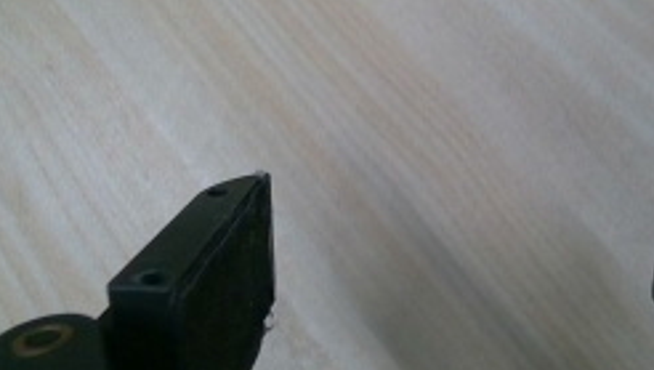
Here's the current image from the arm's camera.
- Determine whether the surface at (27,185) or the surface at (378,328) is closer to the camera.
- the surface at (378,328)
- How far into the scene is the surface at (421,347), counting from the camera, in inches?
- ~4.9 in
- Let me check the distance from the surface at (509,110) to the surface at (604,368). Report lengths in inches.
- ~2.3 in
